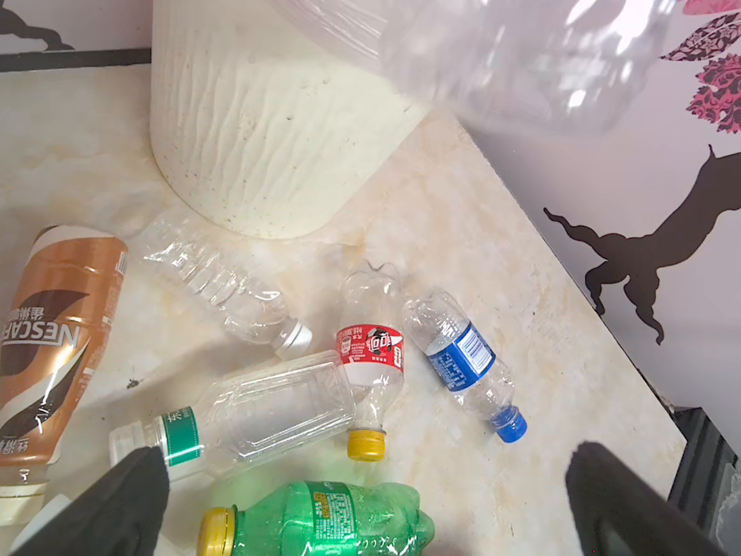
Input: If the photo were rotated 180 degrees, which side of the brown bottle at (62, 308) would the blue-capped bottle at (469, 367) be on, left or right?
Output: left
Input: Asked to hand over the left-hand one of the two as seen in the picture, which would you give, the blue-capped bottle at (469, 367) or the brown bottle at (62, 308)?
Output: the brown bottle
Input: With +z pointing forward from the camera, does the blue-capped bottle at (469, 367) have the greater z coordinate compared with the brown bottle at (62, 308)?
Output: yes
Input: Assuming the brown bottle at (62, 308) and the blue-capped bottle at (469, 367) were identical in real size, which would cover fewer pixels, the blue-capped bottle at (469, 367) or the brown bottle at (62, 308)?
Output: the blue-capped bottle
